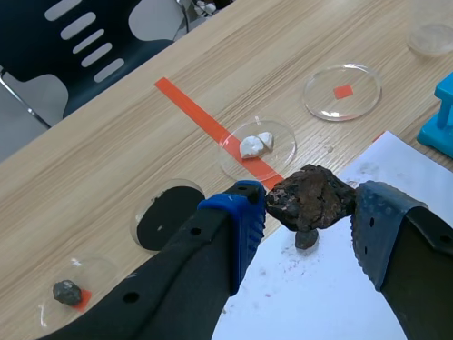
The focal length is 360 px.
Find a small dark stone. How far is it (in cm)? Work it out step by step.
Location: (67, 292)
Endpoints: (53, 292), (81, 292)
Apparent span = 81 - 53 = 28 px
Actual span ≈ 2.7 cm
Distance from the camera = focal length × actual span / apparent span = 360 × 2.7 / 28 = 34.7 cm
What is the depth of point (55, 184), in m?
0.473
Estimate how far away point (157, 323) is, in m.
0.073
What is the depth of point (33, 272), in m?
0.402
